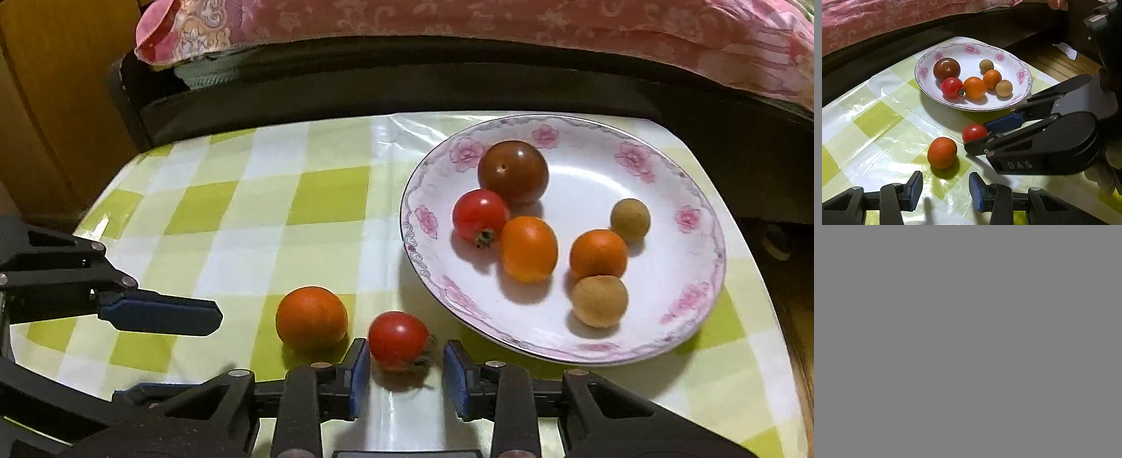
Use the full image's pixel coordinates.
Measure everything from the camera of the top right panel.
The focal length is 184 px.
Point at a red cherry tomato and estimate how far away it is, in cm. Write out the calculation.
Position in the image: (973, 133)
Opposite edges: (962, 136), (985, 128)
Apparent size = sqrt((985 - 962)**2 + (136 - 128)**2) = 24 px
Real size ~ 2.9 cm
Distance from the camera = focal length * real size / apparent size = 184 * 2.9 / 24 = 22.2 cm
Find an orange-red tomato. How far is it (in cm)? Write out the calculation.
Position in the image: (942, 152)
Opposite edges: (937, 168), (946, 138)
Apparent size = sqrt((946 - 937)**2 + (168 - 138)**2) = 31 px
Real size ~ 3.3 cm
Distance from the camera = focal length * real size / apparent size = 184 * 3.3 / 31 = 19.6 cm
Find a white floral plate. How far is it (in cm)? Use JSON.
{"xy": [1025, 78], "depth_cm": 26.1}
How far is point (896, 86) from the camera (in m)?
0.29
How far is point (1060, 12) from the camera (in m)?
0.88
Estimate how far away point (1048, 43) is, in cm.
107.2
